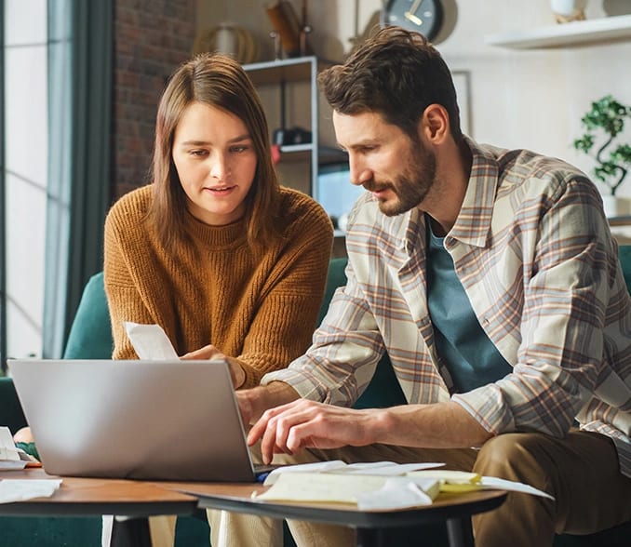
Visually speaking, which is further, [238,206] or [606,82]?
[606,82]

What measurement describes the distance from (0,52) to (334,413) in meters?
3.61

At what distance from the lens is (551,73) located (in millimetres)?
4809

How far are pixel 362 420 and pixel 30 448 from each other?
853 millimetres

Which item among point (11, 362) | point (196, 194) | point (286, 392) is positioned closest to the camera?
point (11, 362)

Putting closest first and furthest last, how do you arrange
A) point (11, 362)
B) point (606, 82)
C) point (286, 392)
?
point (11, 362) → point (286, 392) → point (606, 82)

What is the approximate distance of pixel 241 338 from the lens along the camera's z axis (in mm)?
2297

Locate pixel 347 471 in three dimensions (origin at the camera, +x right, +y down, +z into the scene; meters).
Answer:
(0.04, 0.24, 1.30)

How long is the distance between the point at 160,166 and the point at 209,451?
3.59 feet

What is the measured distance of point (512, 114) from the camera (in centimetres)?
489

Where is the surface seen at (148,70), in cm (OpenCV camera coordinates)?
(-83, -102, 534)

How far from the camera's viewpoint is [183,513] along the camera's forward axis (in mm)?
1237

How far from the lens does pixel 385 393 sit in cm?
245

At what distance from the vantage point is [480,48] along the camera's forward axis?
4984 millimetres

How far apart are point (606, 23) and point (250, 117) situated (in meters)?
2.66

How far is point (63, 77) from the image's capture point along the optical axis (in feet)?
15.8

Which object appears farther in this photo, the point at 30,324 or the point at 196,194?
the point at 30,324

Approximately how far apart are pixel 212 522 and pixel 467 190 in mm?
718

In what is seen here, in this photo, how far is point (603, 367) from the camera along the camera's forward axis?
1.75 meters

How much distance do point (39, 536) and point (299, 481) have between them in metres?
1.37

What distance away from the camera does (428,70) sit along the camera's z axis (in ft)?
6.13

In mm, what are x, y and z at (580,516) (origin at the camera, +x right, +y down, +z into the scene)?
(396, 364, 1601)
